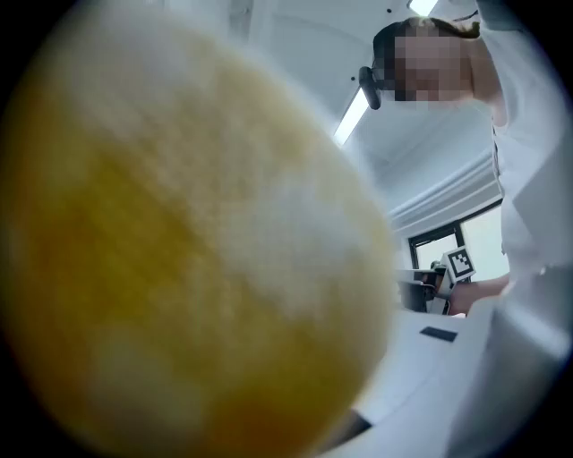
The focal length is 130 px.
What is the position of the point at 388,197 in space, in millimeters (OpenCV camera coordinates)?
(2032, -617, 2335)

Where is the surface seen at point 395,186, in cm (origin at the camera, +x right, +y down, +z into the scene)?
(210.2, -80.6, 217.3)

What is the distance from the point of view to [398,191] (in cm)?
208.4

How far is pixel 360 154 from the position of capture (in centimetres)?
237.7

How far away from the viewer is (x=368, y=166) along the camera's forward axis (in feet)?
8.650

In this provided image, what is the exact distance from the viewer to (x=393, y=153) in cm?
210.8

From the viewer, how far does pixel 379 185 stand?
2608 millimetres

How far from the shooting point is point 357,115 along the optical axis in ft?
4.095

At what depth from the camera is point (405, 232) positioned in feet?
6.705

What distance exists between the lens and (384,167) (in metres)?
2.501

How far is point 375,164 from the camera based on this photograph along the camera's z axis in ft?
8.222
